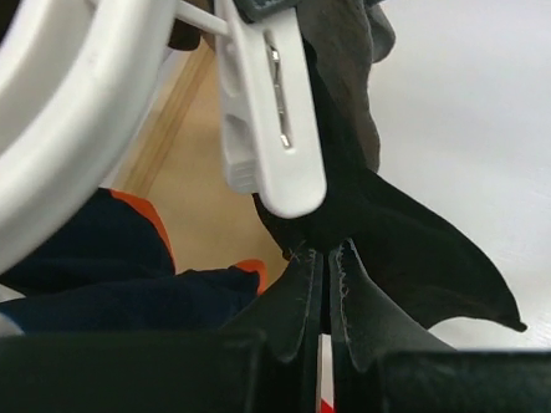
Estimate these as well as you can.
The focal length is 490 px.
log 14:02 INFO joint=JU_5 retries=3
Prompt: depth of the white clip at [274, 126]
Answer in mm.
Response: About 104 mm

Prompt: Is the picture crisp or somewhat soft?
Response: The picture is somewhat soft, with little fine detail visible.

Prompt: Estimate the true distance between the white clip at [274, 126] and the spot at [467, 322]. Answer in mm.
Response: About 426 mm

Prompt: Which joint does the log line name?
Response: The log line names joint JU_5.

Prompt: Which has the lower depth value, the spot at [534, 365] or the spot at [437, 203]?
Response: The spot at [534, 365]

Prompt: Give the depth of the spot at [397, 82] relative to the camera. Answer in mm.
Response: About 603 mm

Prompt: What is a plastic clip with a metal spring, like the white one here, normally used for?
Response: Holding laundry up to dry

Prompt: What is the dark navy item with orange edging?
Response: It is a piece of soft fabric, possibly a sock or other small garment.

